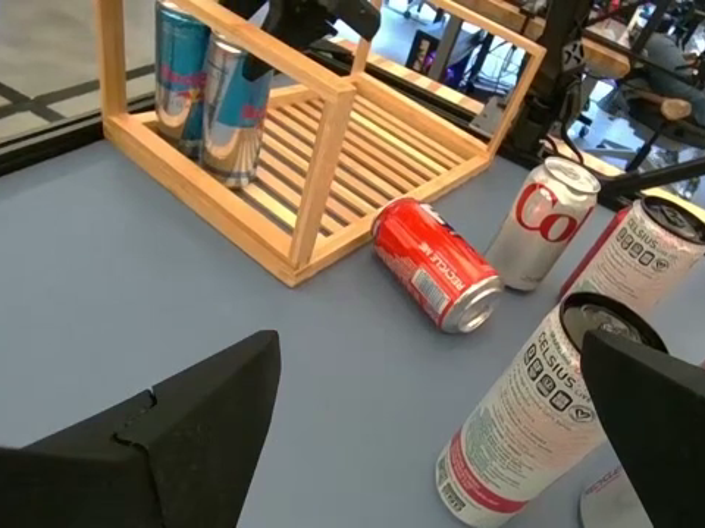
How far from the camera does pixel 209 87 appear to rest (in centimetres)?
38.3

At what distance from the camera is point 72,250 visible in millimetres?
354

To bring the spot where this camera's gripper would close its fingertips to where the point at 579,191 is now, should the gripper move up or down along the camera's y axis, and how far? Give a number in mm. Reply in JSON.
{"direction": "up", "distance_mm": 82}

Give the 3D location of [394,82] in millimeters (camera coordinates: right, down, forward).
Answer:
(65, -278, 727)

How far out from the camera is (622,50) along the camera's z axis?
1.72 m

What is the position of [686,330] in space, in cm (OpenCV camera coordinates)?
(35.8, 7.2, 48.0)

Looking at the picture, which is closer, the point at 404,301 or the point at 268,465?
the point at 268,465

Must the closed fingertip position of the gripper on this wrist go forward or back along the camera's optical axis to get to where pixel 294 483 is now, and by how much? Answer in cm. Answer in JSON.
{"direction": "forward", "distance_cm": 15.9}

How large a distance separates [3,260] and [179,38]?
0.675ft

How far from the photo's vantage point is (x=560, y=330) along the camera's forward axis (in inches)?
7.76

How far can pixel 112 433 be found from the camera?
0.206 ft

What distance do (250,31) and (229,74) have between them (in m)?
0.09

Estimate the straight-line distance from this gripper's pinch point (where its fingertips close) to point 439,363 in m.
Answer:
0.26

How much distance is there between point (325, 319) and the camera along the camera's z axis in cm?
36.3

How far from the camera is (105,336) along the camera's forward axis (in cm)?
30.9

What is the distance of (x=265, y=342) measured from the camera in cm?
9.9

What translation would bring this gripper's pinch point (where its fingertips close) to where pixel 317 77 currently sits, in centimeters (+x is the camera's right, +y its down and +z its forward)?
(-3.7, -12.6, 16.3)

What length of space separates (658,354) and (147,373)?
0.930 ft

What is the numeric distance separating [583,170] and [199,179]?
1.085ft

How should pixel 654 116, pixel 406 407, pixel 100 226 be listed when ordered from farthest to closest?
pixel 654 116 → pixel 100 226 → pixel 406 407

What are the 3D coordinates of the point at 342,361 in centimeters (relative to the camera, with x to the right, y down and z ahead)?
(-0.6, 6.9, 33.7)

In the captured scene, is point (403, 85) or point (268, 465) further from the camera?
point (403, 85)

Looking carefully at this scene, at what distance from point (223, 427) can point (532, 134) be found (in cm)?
66.1

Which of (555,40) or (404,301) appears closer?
(404,301)

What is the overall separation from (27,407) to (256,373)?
24.1 cm

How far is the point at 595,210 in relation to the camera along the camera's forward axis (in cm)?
65.3

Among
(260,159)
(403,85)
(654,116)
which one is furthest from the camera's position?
(654,116)
